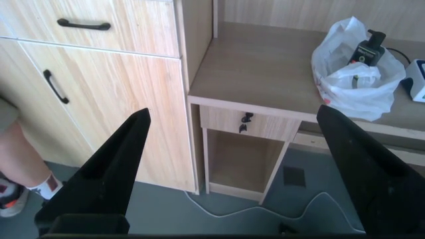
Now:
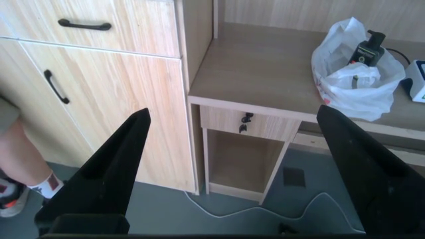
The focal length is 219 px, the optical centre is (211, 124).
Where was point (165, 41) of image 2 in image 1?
[164, 41]
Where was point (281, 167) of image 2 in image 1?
[282, 167]
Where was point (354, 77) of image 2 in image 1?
[355, 77]
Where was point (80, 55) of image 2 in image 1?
[80, 55]
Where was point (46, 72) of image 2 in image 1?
[45, 72]
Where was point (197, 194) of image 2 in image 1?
[197, 193]
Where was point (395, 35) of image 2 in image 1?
[395, 35]
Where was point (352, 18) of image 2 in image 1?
[353, 18]
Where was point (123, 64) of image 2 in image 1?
[123, 64]
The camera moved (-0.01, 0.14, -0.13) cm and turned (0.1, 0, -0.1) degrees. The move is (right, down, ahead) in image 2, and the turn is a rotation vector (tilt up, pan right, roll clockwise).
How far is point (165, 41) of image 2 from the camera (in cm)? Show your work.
Match in image 1: (164, 41)
Lens distortion: small
Without the rotation = (164, 41) rotated by (-0.1, 0, 0.1) degrees = (164, 41)
Parallax in x = 164 - 165 = -1 px, too small to triangulate
Depth by eye ≈ 45.9 cm
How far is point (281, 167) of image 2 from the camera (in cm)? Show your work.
Match in image 1: (282, 167)
Lens distortion: small
Without the rotation = (282, 167) rotated by (-0.1, 0, 0.1) degrees = (282, 168)
Parallax in x = 282 - 281 = 1 px, too small to triangulate
Depth by eye ≈ 109.3 cm
